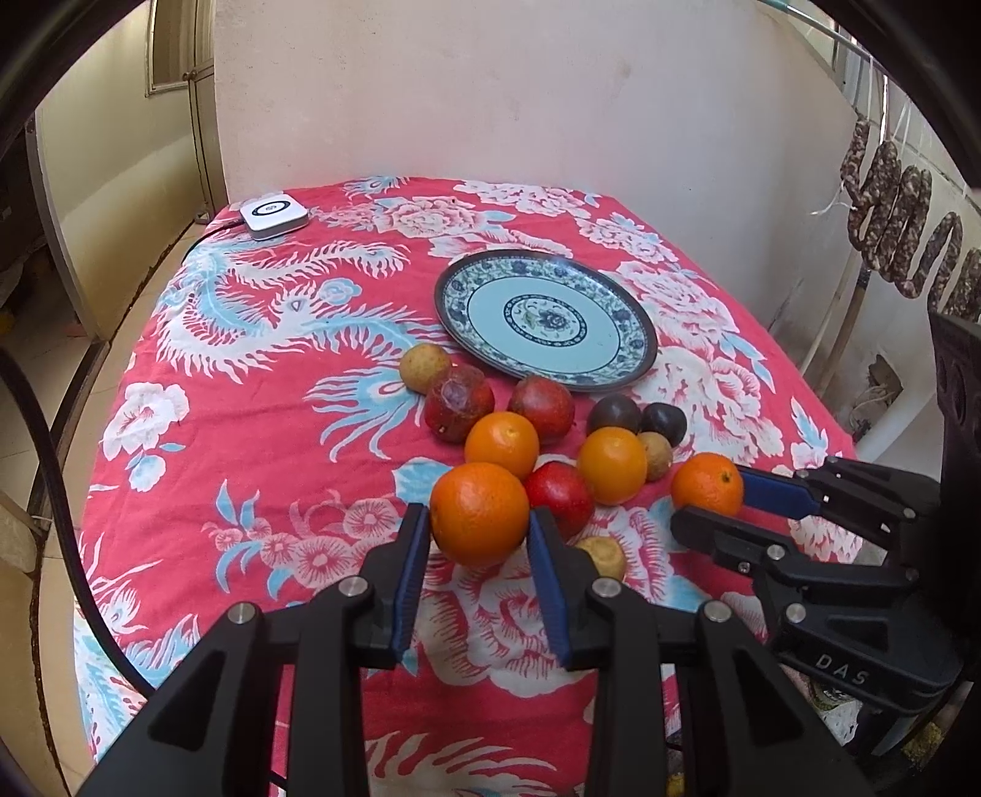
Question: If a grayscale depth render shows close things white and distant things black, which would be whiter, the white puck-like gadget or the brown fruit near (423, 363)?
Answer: The brown fruit.

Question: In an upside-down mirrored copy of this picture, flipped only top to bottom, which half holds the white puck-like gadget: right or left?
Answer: Left.

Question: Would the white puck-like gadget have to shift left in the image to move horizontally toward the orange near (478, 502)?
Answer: No.

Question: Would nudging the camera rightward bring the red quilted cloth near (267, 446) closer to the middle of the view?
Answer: No.

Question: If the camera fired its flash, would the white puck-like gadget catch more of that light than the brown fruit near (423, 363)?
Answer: No.

